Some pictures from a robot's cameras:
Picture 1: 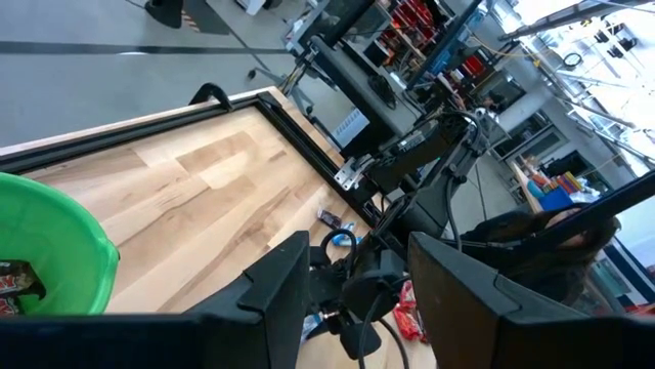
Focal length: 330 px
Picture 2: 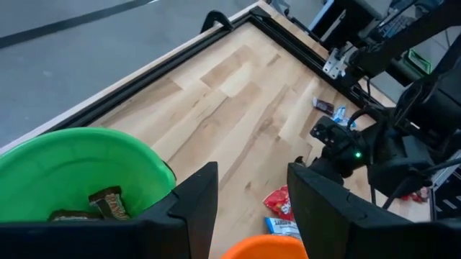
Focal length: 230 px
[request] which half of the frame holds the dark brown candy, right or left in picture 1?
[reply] Left
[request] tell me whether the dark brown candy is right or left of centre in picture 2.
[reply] Left
